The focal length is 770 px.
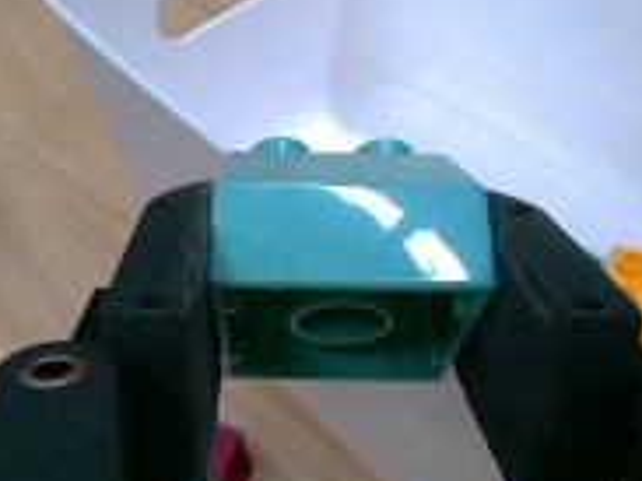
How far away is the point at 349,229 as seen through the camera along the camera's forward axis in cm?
9.4

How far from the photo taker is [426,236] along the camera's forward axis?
0.308ft

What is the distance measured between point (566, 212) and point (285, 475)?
0.543ft

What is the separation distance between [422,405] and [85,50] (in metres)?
0.138

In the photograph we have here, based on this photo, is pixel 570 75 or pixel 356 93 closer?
pixel 570 75

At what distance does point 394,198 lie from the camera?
0.314 ft

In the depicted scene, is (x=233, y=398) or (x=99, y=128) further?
(x=99, y=128)

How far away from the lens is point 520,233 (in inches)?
3.64

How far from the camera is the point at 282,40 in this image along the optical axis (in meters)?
0.347

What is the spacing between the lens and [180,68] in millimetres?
313

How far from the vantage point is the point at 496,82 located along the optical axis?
0.357 metres

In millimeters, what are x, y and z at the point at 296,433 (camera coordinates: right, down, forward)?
(-10, 73, 292)

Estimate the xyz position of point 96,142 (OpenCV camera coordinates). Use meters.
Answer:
(-0.121, -0.053, 0.404)

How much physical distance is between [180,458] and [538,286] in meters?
0.041

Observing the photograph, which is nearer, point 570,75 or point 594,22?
point 594,22

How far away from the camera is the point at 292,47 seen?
35.4 cm

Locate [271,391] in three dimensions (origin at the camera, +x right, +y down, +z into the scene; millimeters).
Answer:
(-20, 60, 303)

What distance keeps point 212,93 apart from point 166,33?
15.0cm

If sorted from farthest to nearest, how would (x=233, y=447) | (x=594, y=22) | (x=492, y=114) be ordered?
1. (x=492, y=114)
2. (x=594, y=22)
3. (x=233, y=447)

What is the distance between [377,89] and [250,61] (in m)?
0.078

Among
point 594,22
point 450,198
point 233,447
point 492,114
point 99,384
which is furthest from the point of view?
point 492,114

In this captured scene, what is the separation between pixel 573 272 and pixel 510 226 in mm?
13

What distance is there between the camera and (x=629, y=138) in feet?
1.046
